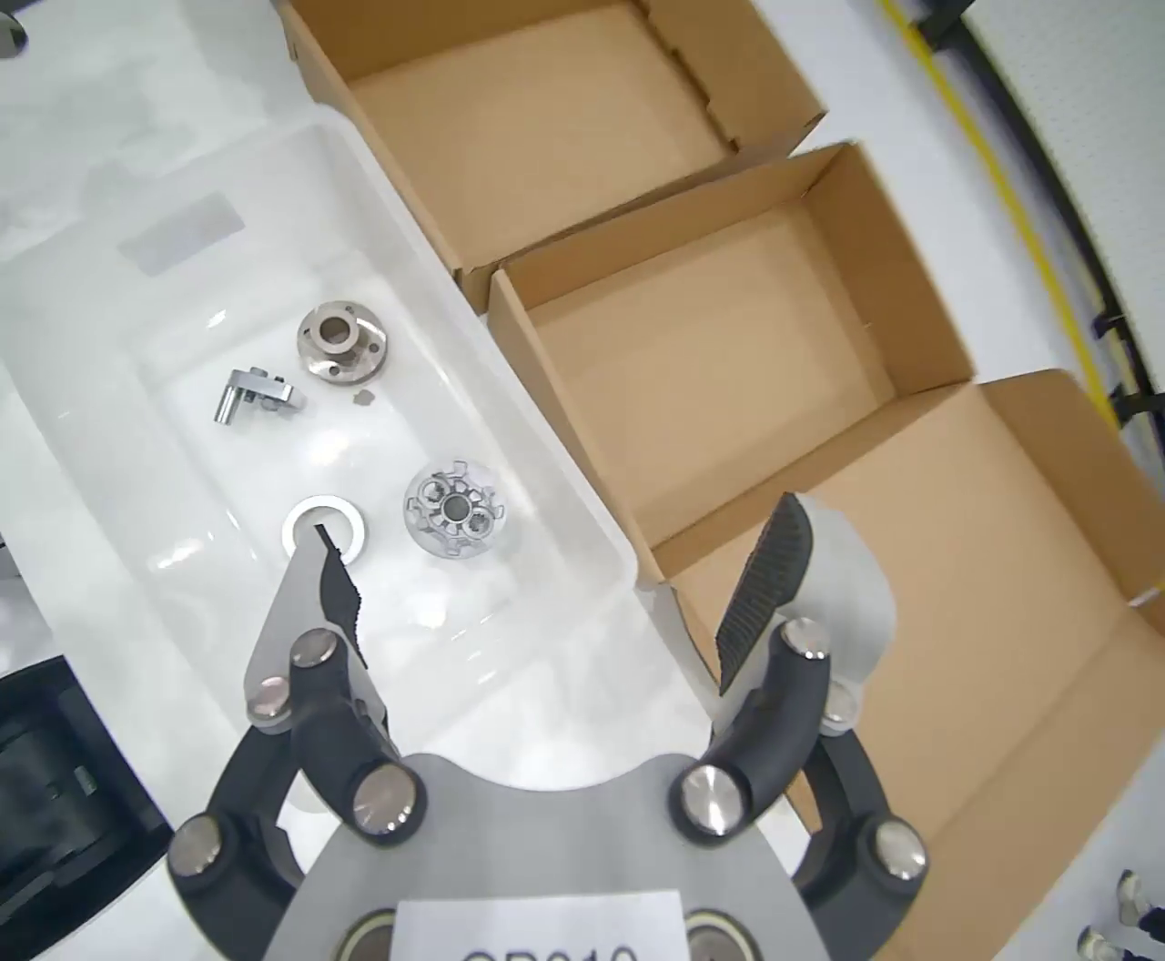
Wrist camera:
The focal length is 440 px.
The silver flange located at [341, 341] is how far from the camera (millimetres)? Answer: approximately 295 millimetres
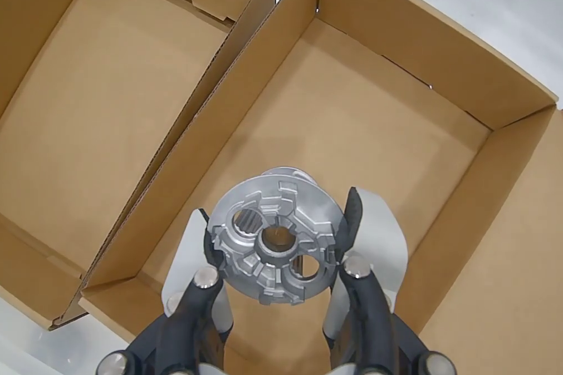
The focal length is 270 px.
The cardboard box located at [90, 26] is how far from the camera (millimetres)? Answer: approximately 260 millimetres
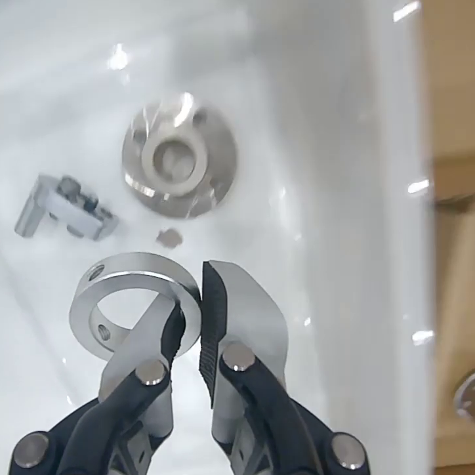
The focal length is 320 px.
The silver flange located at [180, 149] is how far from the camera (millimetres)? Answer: approximately 170 millimetres
